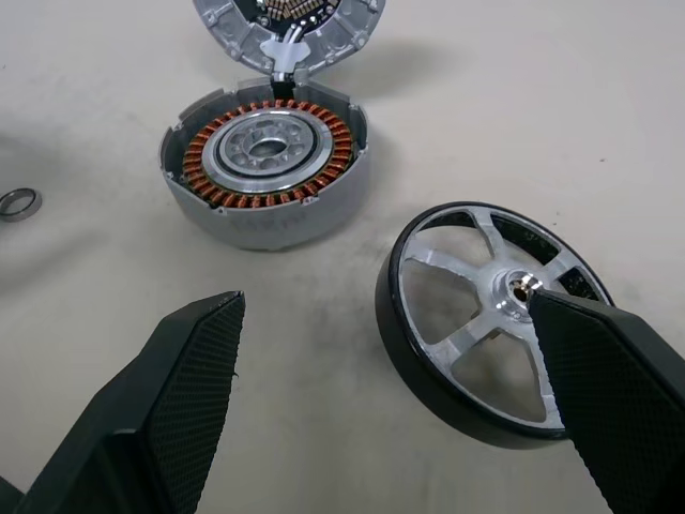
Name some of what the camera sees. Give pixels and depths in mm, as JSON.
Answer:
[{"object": "lid", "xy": [287, 30], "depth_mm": 205}, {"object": "housing", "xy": [265, 161], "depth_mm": 185}]

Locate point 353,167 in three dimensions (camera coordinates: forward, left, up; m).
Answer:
(0.170, -0.006, 0.037)

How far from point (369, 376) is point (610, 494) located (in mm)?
84

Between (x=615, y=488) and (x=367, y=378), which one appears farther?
(x=367, y=378)

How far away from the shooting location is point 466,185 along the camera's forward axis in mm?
200

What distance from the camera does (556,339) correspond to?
90 mm

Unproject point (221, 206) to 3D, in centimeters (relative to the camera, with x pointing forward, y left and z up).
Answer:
(17.2, 4.8, 2.1)

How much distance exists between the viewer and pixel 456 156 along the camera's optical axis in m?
0.212

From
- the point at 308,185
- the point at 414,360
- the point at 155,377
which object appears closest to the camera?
the point at 155,377

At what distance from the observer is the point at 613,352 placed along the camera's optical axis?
7.1 centimetres

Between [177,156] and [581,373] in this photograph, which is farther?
[177,156]

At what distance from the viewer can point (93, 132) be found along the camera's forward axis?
0.795ft

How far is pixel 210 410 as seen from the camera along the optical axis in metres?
0.080

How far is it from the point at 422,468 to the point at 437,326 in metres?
0.050

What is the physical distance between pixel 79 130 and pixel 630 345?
28.1 centimetres

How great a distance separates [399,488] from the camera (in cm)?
12.6

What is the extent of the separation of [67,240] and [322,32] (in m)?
0.155

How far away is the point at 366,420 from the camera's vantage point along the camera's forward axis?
0.455 feet
